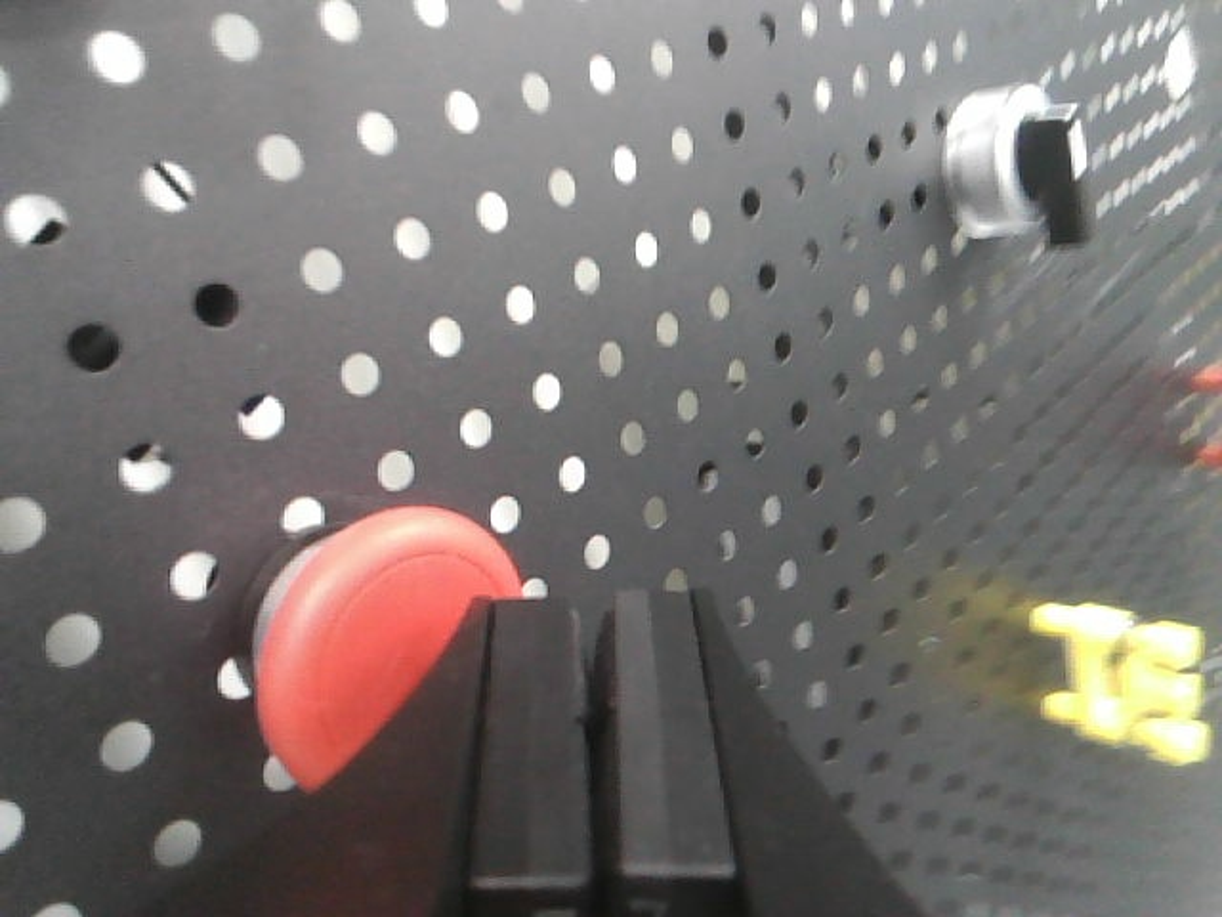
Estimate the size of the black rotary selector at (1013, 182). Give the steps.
Physical size ≈ 3.8 cm
Edge pixels: (1013, 85), (1013, 235)
Apparent size = 235 − 85 = 150 px
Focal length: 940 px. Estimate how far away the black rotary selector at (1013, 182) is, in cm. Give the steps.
Depth = focal length × physical size / apparent size = 940 × 3.8 / 150 = 23.8 cm
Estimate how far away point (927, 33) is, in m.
0.229
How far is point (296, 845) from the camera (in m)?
0.067
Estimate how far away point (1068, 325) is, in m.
0.288
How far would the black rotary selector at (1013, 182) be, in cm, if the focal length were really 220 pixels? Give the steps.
Depth = focal length × physical size / apparent size = 220 × 3.8 / 150 = 5.6 cm
